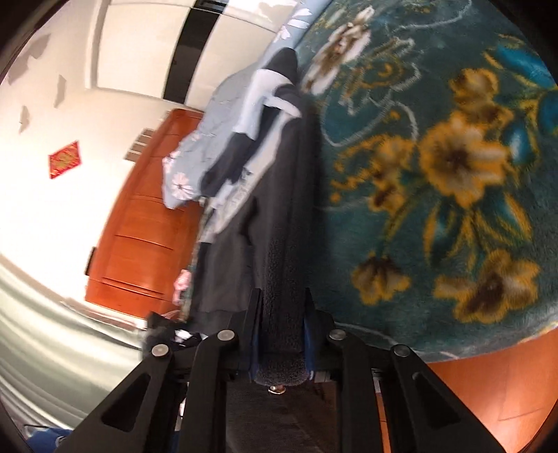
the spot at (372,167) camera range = 10.7 centimeters
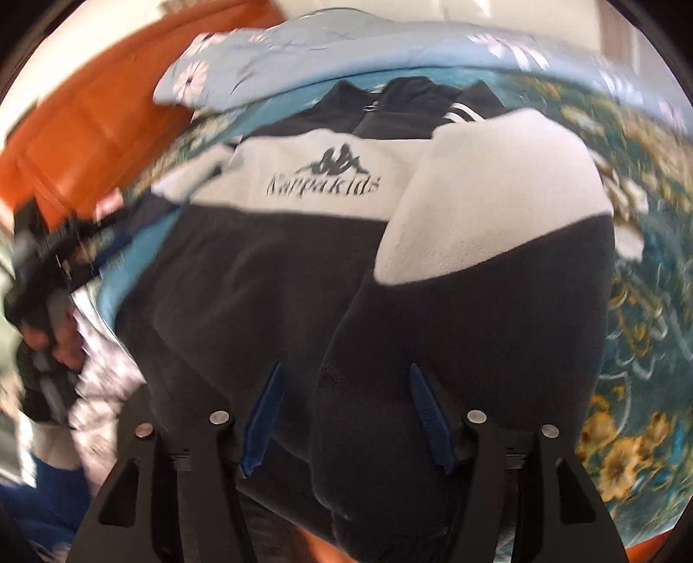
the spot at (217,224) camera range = 23.0 centimeters
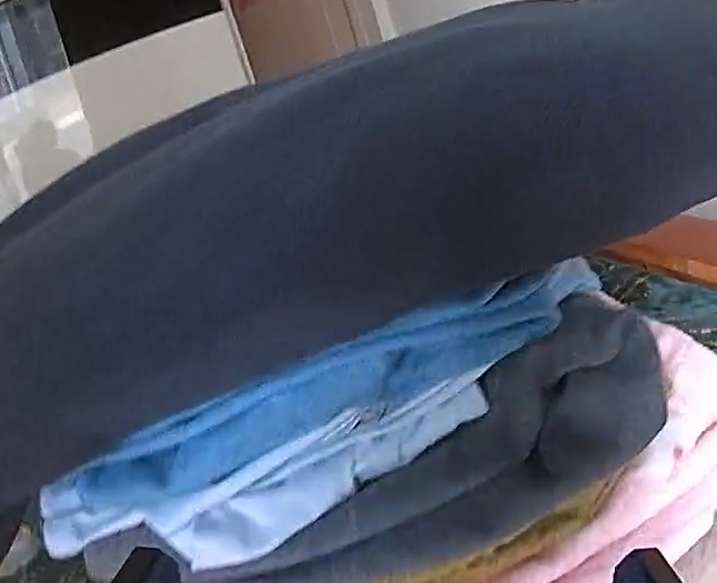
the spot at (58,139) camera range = 182.0 centimeters
